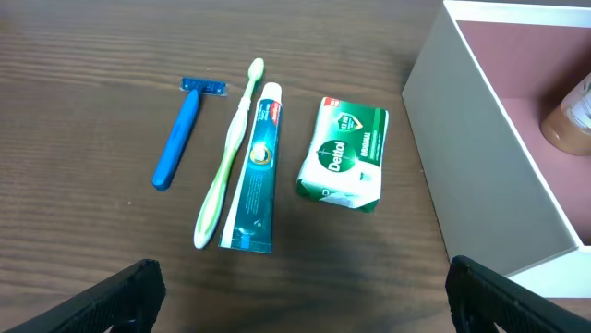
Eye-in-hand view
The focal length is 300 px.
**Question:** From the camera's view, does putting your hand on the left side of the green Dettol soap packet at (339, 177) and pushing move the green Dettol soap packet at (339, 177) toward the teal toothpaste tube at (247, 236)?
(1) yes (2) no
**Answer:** (2)

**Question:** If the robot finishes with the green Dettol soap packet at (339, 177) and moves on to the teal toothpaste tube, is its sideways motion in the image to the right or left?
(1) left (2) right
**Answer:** (1)

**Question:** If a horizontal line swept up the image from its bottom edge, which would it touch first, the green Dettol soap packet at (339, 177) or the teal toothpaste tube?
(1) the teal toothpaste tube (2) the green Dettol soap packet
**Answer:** (1)

